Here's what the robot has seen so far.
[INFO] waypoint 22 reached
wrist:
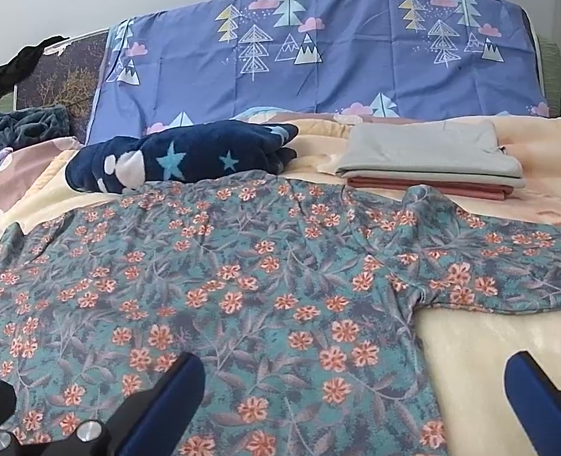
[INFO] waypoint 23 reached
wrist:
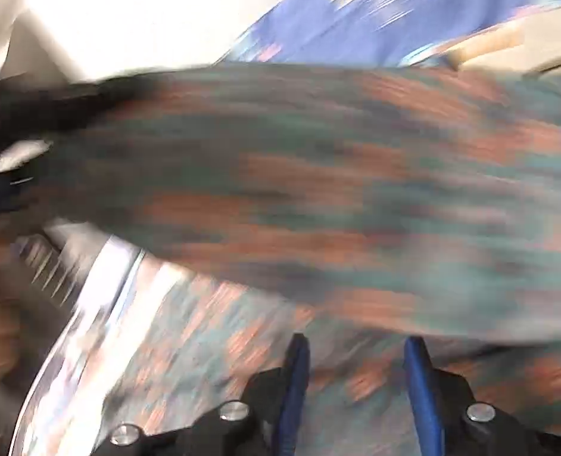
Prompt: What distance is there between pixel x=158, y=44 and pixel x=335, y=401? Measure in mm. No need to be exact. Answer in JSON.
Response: {"result_mm": 1743}

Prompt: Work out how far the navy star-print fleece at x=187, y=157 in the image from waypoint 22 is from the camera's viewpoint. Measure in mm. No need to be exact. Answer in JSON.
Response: {"result_mm": 508}

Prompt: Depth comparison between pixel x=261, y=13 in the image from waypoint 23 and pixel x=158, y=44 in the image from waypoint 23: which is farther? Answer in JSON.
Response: {"result": "pixel x=158, y=44 in the image from waypoint 23"}

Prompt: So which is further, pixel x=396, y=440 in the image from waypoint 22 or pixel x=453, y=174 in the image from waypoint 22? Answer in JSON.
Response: {"result": "pixel x=453, y=174 in the image from waypoint 22"}

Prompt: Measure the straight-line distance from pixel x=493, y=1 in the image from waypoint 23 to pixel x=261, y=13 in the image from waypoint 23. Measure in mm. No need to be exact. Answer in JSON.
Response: {"result_mm": 818}

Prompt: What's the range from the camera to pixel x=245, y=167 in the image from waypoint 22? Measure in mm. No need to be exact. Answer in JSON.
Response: {"result_mm": 489}

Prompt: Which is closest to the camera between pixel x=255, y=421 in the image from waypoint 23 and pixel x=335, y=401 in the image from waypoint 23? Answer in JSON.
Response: {"result": "pixel x=255, y=421 in the image from waypoint 23"}

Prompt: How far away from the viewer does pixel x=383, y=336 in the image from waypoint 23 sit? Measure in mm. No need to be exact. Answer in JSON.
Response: {"result_mm": 165}

